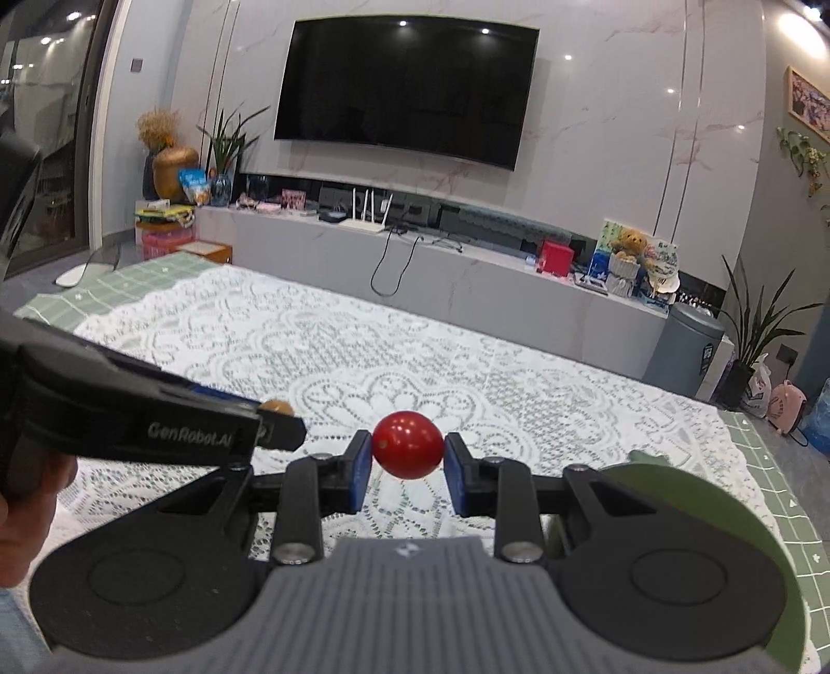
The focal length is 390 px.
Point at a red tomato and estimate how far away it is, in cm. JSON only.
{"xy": [407, 443], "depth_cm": 13.9}
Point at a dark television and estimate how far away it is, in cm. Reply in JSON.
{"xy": [439, 85], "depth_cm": 140.7}
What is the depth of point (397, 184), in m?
1.734
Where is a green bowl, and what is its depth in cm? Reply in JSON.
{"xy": [681, 490], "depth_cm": 20.3}
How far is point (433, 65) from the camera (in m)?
1.371
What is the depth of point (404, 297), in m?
1.666
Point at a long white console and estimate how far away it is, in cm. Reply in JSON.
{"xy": [485, 291], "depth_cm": 155.8}
